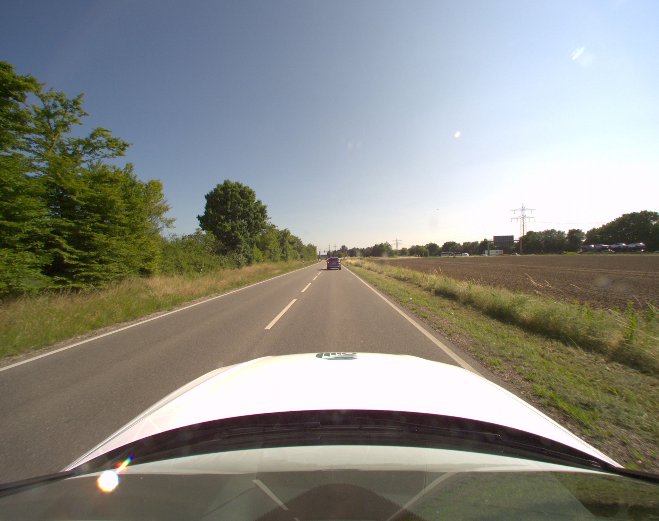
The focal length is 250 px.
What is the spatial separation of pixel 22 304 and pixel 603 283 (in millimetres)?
26330

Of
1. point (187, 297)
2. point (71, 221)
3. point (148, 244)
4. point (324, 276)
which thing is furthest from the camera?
point (324, 276)

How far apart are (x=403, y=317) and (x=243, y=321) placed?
3.98m

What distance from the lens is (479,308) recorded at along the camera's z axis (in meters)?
7.63

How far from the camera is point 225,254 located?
23043mm

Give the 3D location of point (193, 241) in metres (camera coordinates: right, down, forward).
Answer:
(-9.74, -1.37, 17.95)

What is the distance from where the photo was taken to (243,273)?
64.7 ft

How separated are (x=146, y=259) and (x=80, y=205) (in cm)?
446

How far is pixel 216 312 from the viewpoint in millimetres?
7224

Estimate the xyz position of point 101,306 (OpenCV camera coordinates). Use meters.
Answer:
(-5.84, 1.17, 6.50)

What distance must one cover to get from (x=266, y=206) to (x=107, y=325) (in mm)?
21318

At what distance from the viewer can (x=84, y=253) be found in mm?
9018

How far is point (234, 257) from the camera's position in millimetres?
23143

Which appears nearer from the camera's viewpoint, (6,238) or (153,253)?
(6,238)

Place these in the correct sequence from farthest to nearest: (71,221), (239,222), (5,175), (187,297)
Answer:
(239,222) > (187,297) > (71,221) > (5,175)

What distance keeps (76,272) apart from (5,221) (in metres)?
2.97

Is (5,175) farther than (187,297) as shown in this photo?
No

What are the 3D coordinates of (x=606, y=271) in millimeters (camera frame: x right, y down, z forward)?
(25175, 955, 22448)

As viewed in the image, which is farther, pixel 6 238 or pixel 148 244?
pixel 148 244

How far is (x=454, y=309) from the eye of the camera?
24.5ft

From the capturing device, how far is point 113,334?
5226 millimetres

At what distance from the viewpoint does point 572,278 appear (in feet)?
56.6

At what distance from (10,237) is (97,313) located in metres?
2.95
